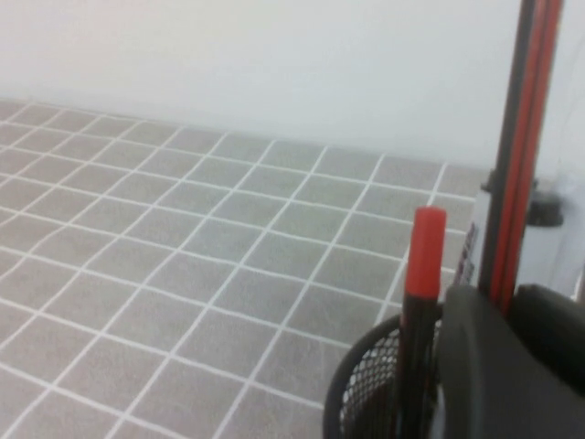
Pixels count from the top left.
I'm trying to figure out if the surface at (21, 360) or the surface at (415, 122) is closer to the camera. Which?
surface at (21, 360)
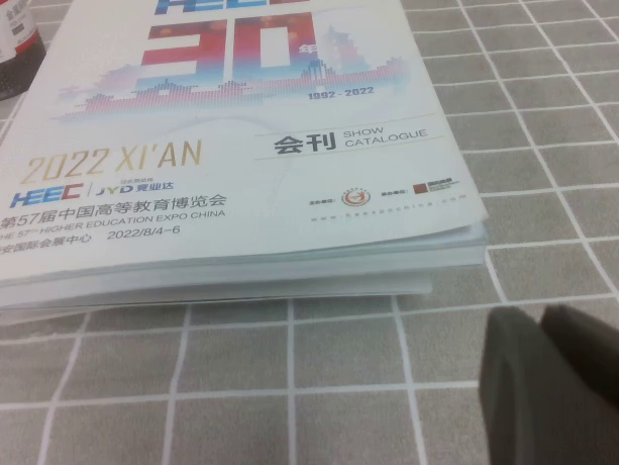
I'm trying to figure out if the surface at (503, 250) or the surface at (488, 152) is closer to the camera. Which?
surface at (503, 250)
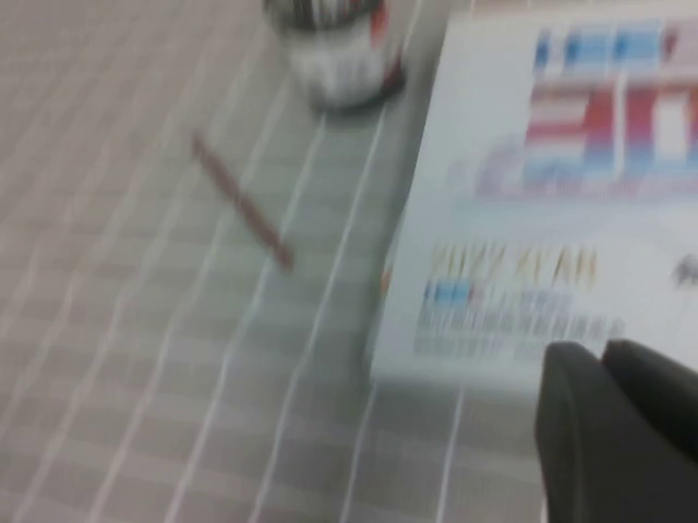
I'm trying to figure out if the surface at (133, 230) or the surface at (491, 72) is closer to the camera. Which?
surface at (491, 72)
